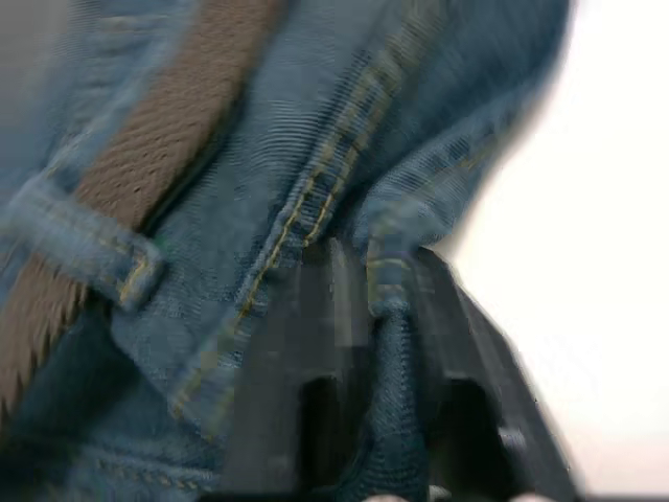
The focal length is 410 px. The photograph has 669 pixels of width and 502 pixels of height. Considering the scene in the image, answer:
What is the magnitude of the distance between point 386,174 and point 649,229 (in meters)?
0.07

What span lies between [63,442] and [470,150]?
122mm

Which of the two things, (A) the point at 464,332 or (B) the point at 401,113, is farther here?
(B) the point at 401,113

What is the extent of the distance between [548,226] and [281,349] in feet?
0.27

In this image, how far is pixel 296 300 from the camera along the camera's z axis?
7.2cm

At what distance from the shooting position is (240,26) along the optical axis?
108mm

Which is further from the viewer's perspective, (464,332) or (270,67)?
(270,67)

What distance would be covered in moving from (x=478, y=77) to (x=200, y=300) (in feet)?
0.31

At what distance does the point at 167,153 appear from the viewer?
0.10 metres

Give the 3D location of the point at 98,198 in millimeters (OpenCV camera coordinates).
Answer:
(-53, -12, 91)

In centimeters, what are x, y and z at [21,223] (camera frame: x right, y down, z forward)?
(-6.8, -0.6, 8.9)

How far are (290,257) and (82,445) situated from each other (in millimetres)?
65

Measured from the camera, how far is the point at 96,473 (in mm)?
94

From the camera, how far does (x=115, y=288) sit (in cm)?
8.3

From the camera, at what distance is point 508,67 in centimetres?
11.6

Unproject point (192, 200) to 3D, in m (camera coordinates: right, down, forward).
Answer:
(-0.033, -0.011, 0.095)

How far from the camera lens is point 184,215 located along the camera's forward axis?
9.3 centimetres

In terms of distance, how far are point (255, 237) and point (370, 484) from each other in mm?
52

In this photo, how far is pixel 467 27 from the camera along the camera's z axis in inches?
4.32

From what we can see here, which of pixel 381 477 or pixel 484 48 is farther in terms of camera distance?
pixel 484 48

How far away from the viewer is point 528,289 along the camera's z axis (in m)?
0.10
